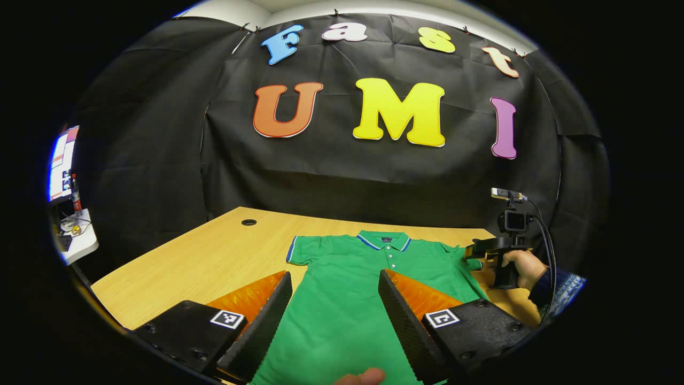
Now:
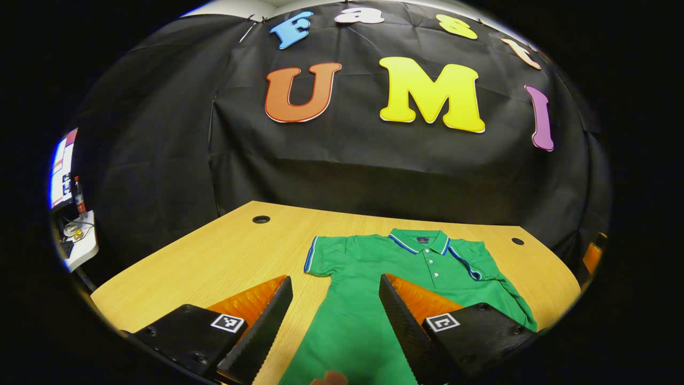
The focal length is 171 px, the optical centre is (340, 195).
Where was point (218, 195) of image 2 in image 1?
[207, 200]
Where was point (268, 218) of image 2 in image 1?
[255, 221]
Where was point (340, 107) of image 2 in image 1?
[320, 125]
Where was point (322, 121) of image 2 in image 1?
[303, 137]
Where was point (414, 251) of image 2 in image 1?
[377, 248]
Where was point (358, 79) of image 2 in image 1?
[336, 99]
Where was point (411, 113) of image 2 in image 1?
[379, 131]
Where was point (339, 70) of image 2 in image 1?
[321, 90]
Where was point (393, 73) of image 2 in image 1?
[367, 94]
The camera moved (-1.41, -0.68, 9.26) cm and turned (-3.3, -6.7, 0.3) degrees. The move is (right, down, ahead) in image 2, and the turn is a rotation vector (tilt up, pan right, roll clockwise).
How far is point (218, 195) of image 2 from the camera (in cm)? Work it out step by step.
Match in image 1: (207, 200)
Lens distortion: too large to triangulate
Depth ≈ 68.2 cm
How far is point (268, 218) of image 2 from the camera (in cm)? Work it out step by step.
Match in image 1: (255, 221)
Lens distortion: too large to triangulate
Depth ≈ 49.3 cm
